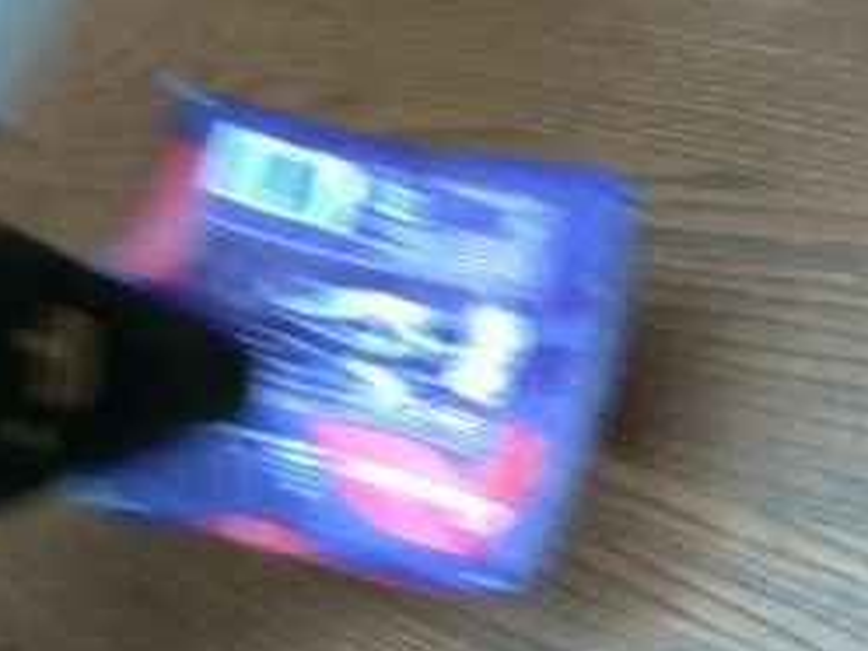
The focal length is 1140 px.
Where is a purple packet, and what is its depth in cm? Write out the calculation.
Position in the image: (407, 271)
Opposite edges: (317, 556), (397, 144)
Size in the image = sqrt((397 - 317)^2 + (556 - 144)^2) = 420 px
True size: about 11.3 cm
Distance = focal length * true size / size in the image = 1140 * 11.3 / 420 = 30.7 cm
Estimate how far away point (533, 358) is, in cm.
29.8
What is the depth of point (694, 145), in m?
0.449
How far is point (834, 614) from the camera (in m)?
0.383
